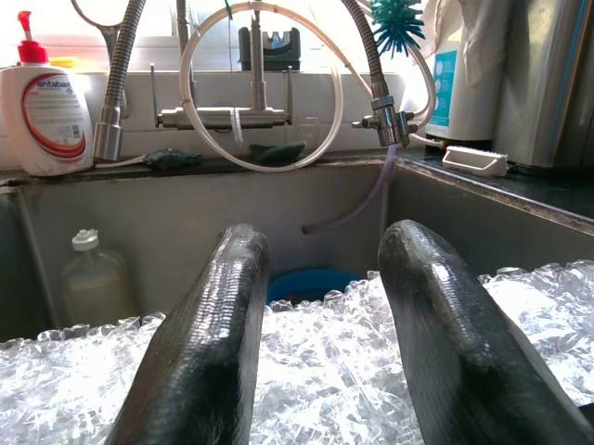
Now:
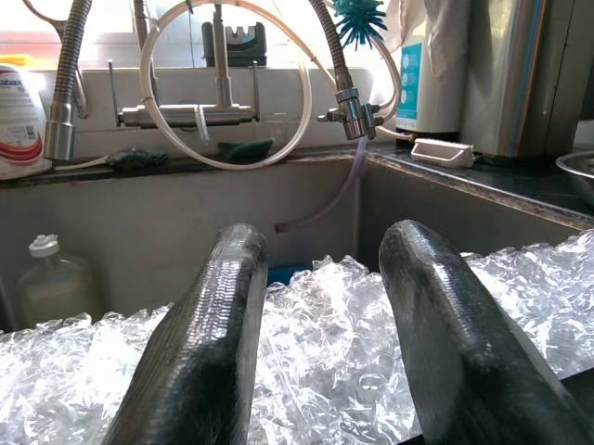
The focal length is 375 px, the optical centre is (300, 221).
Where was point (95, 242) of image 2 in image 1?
[130, 238]
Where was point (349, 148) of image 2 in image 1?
[379, 153]
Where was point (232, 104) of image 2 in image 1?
[266, 107]
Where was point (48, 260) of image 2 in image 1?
[88, 254]
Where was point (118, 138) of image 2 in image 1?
[156, 138]
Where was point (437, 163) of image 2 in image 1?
[469, 172]
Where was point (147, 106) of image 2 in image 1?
[185, 108]
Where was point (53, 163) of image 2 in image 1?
[94, 161]
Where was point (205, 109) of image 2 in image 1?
[240, 112]
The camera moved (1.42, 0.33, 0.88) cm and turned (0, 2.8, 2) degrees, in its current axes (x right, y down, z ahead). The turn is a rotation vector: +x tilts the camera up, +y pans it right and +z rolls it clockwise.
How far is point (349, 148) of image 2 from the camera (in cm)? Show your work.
In image 1: (379, 153)
Lens distortion: small
With the camera's turn undone = (379, 153) rotated by (0, -2.8, -2) degrees = (358, 151)
Disparity in x = 358 − 349 = 9 px, too small to triangulate
Depth by eye ≈ 58.9 cm
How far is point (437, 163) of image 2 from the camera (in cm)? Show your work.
In image 1: (469, 172)
Lens distortion: small
With the camera's turn undone = (469, 172) rotated by (0, -2.8, -2) degrees = (446, 168)
Disparity in x = 446 − 437 = 9 px, too small to triangulate
Depth by eye ≈ 44.2 cm
